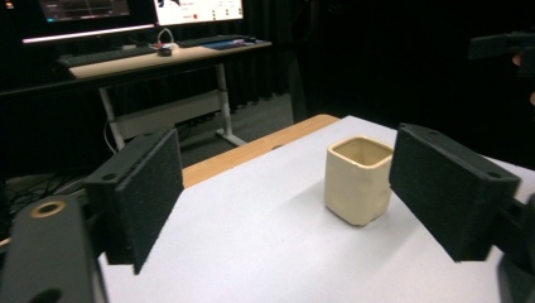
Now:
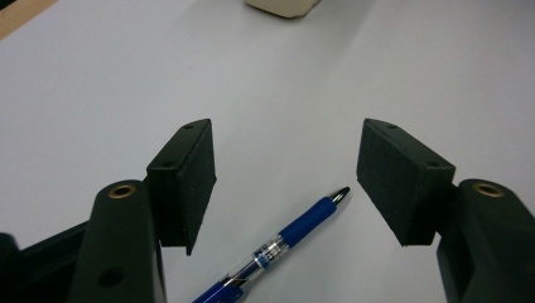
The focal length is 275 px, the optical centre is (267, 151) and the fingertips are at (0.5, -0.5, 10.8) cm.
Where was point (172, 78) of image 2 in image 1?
[269, 244]
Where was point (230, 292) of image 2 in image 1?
out of view
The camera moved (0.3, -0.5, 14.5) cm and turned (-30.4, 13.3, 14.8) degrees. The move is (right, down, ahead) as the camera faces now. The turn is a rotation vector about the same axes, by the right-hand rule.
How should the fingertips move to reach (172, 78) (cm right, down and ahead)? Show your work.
Same point in image 1: (269, 244)
Lens distortion: small
Corrected for the turn = (269, 244) rotated by (30.4, -13.3, -14.8) degrees = (209, 100)
Shift in x = 209 - 172 = 37 px
Pixels from centre = 209 - 267 = -58 px
Depth = (focal length * move right - pixels from centre * move ahead) / shift = (275 * 0.3 - (-58) * 14.5) / 37 = (82.5 - (-841)) / 37 = 923.5 / 37 = 25.0 cm
Right of the camera = (x - centre x) * depth / focal length = (172 - 267) * 25.0 / 275 = -8.6 cm
Down from the camera = (y - centre y) * depth / focal length = (78 - 151) * 25.0 / 275 = -6.6 cm
Offset = (right, down, depth) - fingertips = (-8.6, -6.6, 25.0) - (0.5, -0.5, 10.8) = (-9.1, -6.1, 14.2) cm
Would the fingertips close on that exact spot? no
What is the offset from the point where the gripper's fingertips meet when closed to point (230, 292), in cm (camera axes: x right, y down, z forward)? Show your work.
Same point in image 1: out of view, so can't triangulate
Depth by eye ~ 15.2 cm
Right of the camera = (x - centre x) * depth / focal length = (230 - 267) * 15.2 / 275 = -2.0 cm
Down from the camera = (y - centre y) * depth / focal length = (292 - 151) * 15.2 / 275 = 7.8 cm
Offset = (right, down, depth) - fingertips = (-2.0, 7.8, 15.2) - (0.5, -0.5, 10.8) = (-2.5, 8.3, 4.4) cm
Would the fingertips close on that exact spot? no
